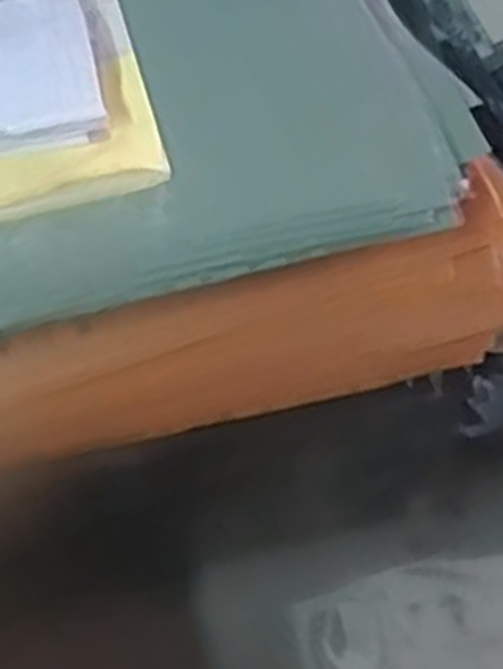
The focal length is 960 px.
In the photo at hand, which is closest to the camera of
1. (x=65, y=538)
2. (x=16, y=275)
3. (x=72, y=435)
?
(x=16, y=275)

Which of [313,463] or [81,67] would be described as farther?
[313,463]

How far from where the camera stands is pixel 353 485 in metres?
1.182

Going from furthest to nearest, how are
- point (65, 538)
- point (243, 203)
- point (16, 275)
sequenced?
point (65, 538)
point (243, 203)
point (16, 275)

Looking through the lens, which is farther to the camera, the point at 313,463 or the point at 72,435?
the point at 313,463

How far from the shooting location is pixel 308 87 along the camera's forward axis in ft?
3.357

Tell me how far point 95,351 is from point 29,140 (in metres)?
0.185

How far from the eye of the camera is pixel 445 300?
0.849 m

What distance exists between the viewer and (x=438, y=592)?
1.171 meters

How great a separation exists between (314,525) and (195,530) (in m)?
0.157

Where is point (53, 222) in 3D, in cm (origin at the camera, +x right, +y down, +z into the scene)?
(-16.2, -9.1, 78.0)

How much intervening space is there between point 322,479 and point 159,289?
463 millimetres

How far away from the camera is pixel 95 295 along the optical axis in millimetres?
771

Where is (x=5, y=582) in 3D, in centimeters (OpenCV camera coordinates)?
(-30.9, 31.2, 118.4)

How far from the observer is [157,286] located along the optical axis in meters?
0.782

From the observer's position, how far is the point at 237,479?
1.154m

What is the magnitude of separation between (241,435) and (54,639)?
365mm

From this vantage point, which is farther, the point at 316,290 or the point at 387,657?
the point at 387,657

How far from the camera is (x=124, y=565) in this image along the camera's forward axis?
1.190m

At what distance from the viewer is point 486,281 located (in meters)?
0.851

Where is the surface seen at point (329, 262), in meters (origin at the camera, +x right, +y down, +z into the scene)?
(0.064, -0.060, 0.806)

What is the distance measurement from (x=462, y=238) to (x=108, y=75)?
33.6cm

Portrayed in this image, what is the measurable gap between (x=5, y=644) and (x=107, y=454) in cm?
29.6
